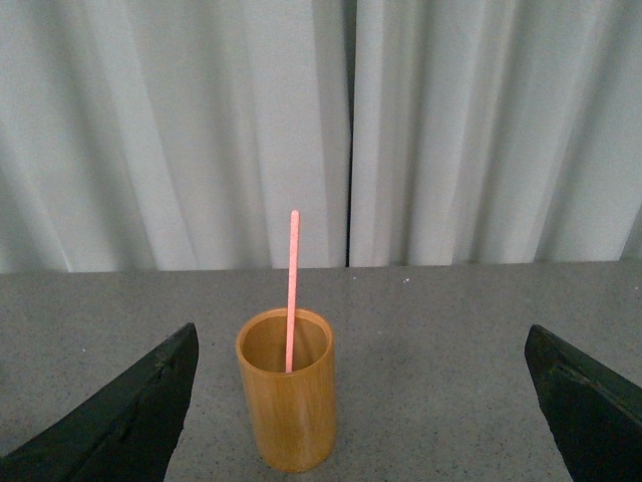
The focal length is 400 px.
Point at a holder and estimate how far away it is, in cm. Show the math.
Pixel: (288, 401)
Opposite edges: (245, 390), (334, 389)
Span in pixels = sqrt((334 - 245)**2 + (390 - 389)**2) = 89 px
Real span ~ 7.4 cm
Distance from the camera = focal length * real span / span in pixels = 400 * 7.4 / 89 = 33.3 cm
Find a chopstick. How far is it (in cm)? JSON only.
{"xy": [292, 280], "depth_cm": 35.8}
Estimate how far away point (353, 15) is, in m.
0.52
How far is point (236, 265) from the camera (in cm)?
68.4
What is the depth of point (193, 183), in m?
0.58
